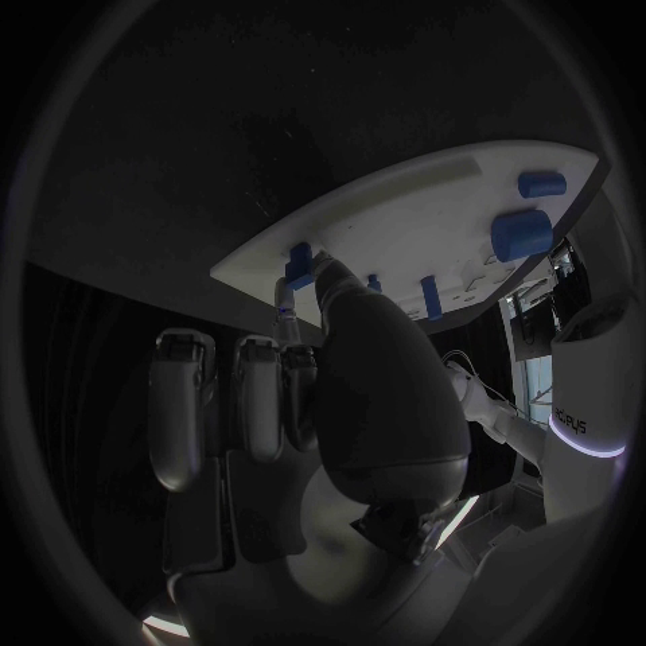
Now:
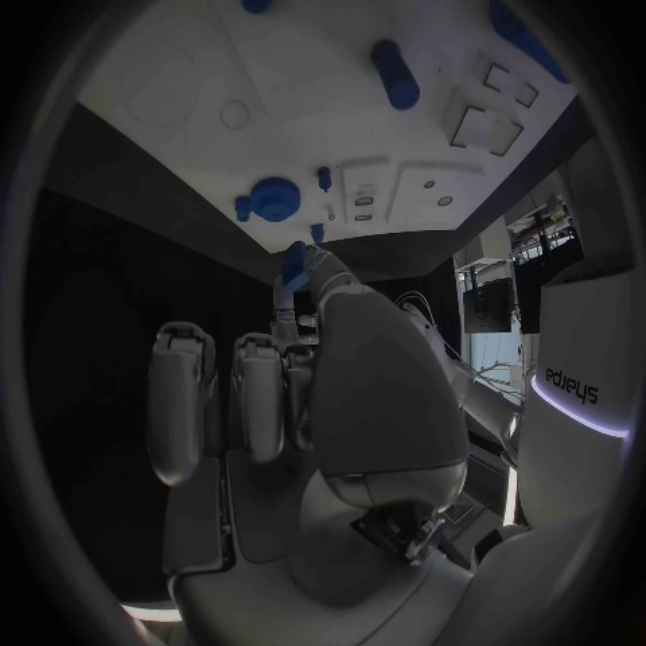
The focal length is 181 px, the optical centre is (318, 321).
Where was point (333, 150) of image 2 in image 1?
[395, 299]
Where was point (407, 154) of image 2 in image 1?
[440, 289]
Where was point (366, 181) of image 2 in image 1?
[415, 306]
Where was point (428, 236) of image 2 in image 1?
[463, 308]
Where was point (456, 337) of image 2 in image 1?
[506, 367]
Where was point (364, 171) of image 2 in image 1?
[413, 305]
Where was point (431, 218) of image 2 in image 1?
[461, 305]
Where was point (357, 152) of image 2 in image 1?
[409, 297]
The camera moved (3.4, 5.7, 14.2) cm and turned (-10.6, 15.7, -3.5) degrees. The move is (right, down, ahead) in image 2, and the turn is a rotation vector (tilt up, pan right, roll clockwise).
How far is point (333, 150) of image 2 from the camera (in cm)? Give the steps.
Same point in image 1: (395, 299)
Lens distortion: small
With the camera's turn undone = (395, 299) rotated by (10.6, -15.7, 3.5) degrees = (345, 270)
Parallax in y = 270 - 150 = 120 px
Pixels from centre = 270 - 321 = -51 px
Depth = (focal length * move down - pixels from centre * move ahead) / parallax = (181 * 5.7 - (-51) * 14.2) / 120 = (1031.7 - (-724.2)) / 120 = 1755.9 / 120 = 14.6 cm
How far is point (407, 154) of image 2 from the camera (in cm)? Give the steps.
Same point in image 1: (440, 289)
Lens distortion: too large to triangulate
Estimated depth ≈ 14.2 cm
